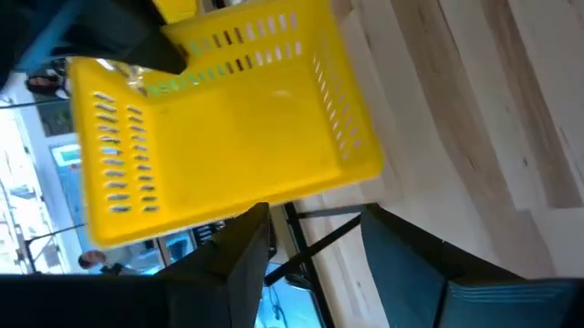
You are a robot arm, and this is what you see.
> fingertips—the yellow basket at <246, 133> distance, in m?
About 0.14 m.
